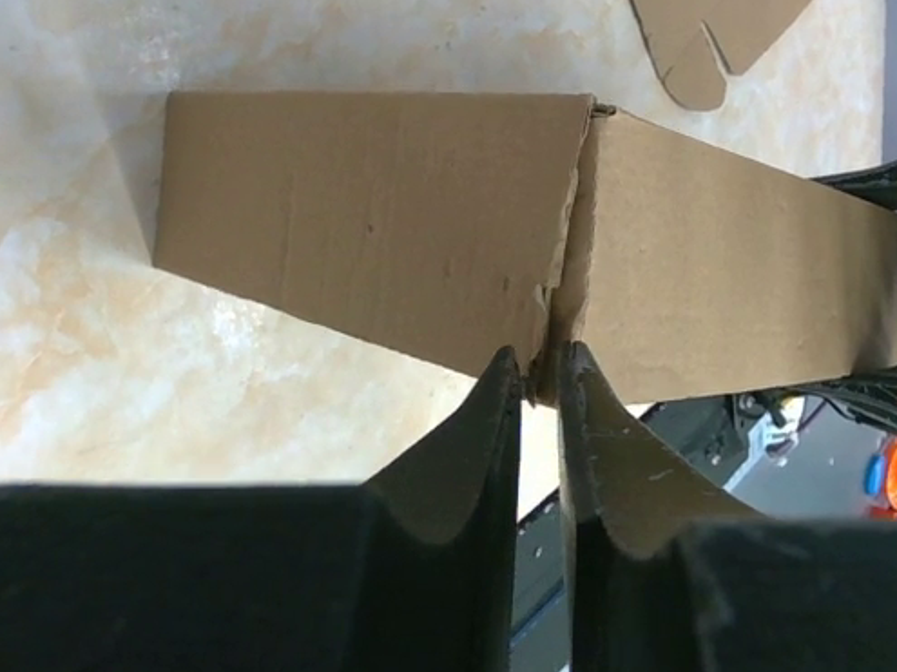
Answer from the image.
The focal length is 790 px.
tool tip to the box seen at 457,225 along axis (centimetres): 4
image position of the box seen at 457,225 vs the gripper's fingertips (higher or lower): higher
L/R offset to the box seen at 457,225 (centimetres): 2 to the left
